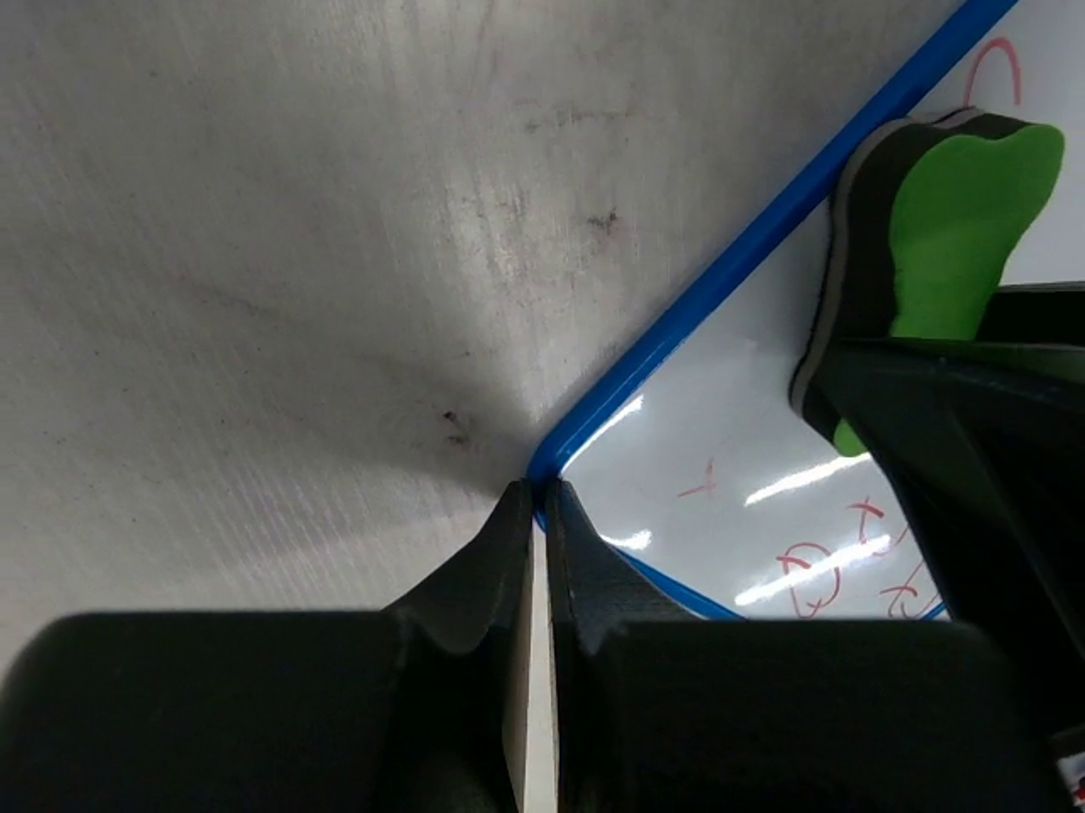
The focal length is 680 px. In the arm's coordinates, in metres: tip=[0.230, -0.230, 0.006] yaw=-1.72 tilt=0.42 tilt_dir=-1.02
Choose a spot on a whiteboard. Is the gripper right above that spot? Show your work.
Whiteboard: pixel (702, 478)
Spot straight below the gripper: (519, 493)
Gap right in the image ≈ 0.048 m
Gap up in the image ≈ -0.008 m (measured parallel to the ground, though from here the point appears above the landing spot)
Image right, in the arm's axes = (cos(yaw), sin(yaw)) = (cos(-1.72), sin(-1.72)) = (-0.149, -0.989)
Image up, in the arm's axes = (-sin(yaw), cos(yaw)) = (0.989, -0.149)
Move = gap right · image right + gap up · image up = 0.048 · (-0.149, -0.989) + (-0.008) · (0.989, -0.149) = (-0.015, -0.046) m
New position = tip + move = (0.230, -0.230) + (-0.015, -0.046) = (0.215, -0.276) m
Distance to move = √((-0.015)² + (-0.046)²) = 0.048 m
Lined up (within 0.02 m)? 0.048 ≥ 0.02, so no
